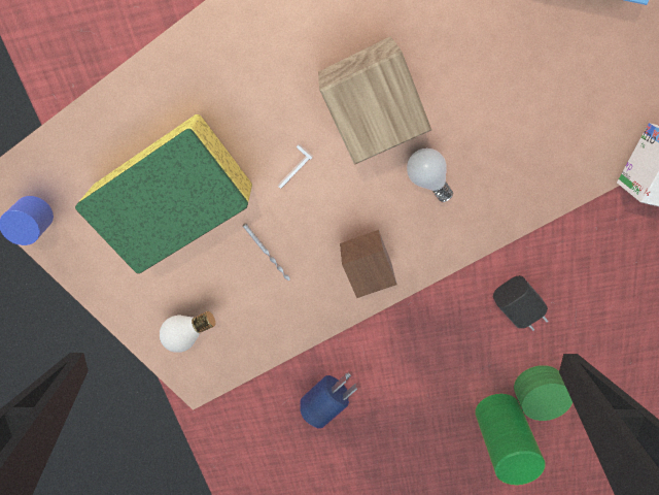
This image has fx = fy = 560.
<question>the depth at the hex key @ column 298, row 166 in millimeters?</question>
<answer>401</answer>
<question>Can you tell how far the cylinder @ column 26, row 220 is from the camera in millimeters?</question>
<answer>390</answer>
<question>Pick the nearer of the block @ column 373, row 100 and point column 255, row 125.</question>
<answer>block @ column 373, row 100</answer>
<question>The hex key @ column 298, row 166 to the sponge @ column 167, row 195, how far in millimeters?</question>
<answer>93</answer>
